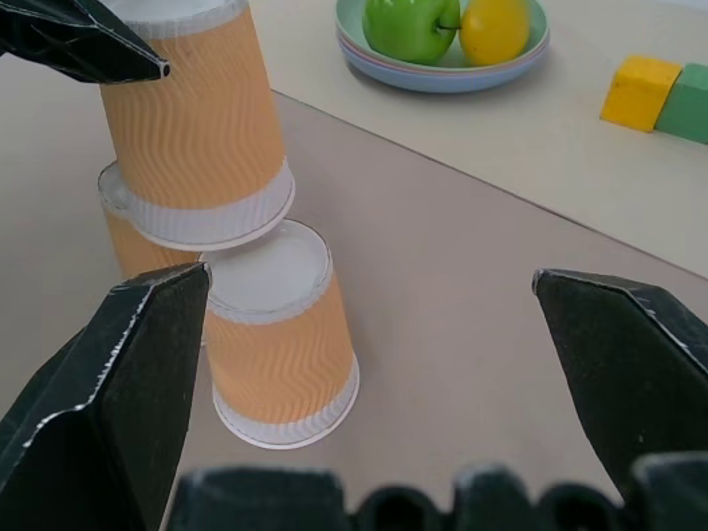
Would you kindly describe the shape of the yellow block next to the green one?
The yellow block is shaped roughly like a cube.
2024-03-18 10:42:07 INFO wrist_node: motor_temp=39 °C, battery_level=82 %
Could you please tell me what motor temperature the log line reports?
The log line reports a motor temperature of 39 °C.
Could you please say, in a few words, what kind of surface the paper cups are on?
A plain, smooth, beige-grey surface
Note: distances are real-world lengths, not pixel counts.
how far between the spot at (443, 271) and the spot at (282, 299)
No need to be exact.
151mm
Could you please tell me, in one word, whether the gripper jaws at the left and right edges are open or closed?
Open
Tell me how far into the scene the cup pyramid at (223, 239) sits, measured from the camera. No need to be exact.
198mm
